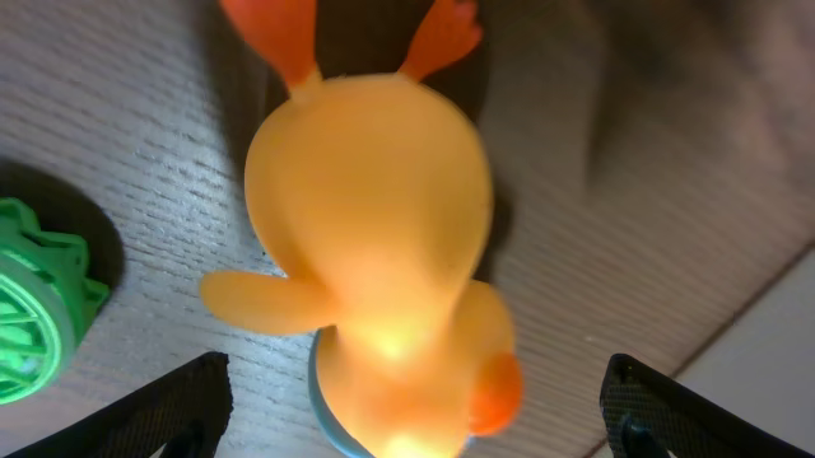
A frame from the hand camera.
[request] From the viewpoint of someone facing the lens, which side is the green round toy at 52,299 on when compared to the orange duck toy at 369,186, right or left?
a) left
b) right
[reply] b
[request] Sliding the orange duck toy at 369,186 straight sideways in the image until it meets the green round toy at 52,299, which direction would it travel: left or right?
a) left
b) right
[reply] a
